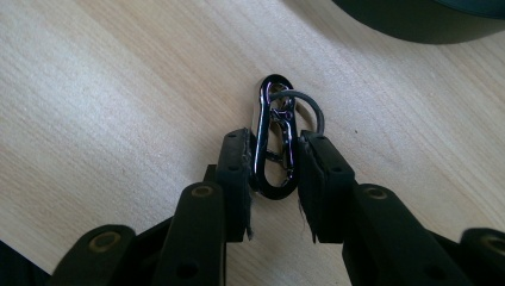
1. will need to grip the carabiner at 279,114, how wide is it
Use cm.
1.6 cm
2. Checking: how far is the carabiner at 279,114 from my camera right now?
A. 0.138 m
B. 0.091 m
B. 0.091 m
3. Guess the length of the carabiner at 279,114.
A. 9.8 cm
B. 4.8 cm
B. 4.8 cm
